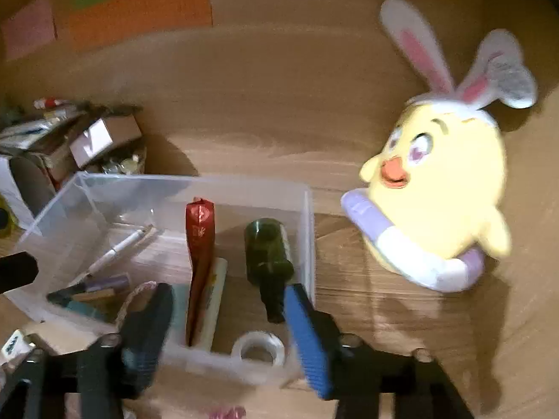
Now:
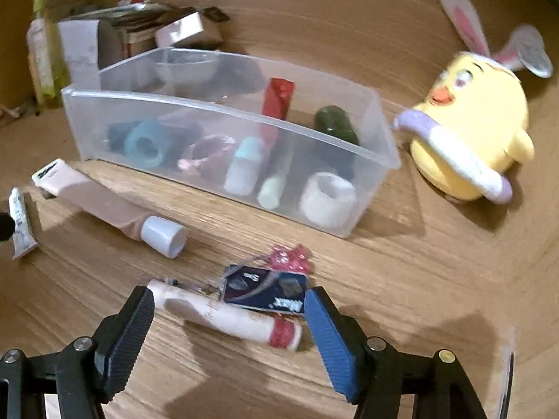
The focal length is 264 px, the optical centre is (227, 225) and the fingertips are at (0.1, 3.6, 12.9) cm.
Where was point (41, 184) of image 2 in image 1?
[10, 358]
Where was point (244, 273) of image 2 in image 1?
out of view
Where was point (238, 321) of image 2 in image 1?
out of view
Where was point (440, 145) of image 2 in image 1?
[388, 255]
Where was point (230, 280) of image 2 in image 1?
out of view
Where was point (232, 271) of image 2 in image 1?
out of view
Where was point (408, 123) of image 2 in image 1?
[354, 220]
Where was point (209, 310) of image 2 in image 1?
out of view
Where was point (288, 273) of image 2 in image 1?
out of view
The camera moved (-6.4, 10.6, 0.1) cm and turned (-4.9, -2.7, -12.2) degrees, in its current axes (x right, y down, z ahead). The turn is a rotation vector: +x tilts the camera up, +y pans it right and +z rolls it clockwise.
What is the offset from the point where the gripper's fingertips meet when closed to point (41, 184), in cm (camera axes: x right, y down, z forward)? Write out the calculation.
In image 1: (10, 358)
Lens distortion: too large to triangulate
Estimated depth ≈ 17.5 cm
Right of the camera ≈ -15.4 cm
Down from the camera ≈ -3.4 cm
Offset = (right, down, depth) - fingertips = (-15.4, -3.4, 17.5) - (0.1, 3.6, 12.9) = (-15.5, -7.0, 4.6) cm
Would closing now pinch that exact spot? no
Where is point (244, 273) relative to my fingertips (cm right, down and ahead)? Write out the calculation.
In image 1: out of view, so can't triangulate
Estimated depth ≈ 15.1 cm
Right of the camera = (x - centre x) * depth / focal length = (244 - 227) * 15.1 / 264 = 1.0 cm
Down from the camera = (y - centre y) * depth / focal length = (273 - 225) * 15.1 / 264 = 2.7 cm
Offset = (right, down, depth) - fingertips = (1.0, 2.7, 15.1) - (0.1, 3.6, 12.9) = (0.9, -0.9, 2.2) cm
Would closing now pinch that exact spot? no
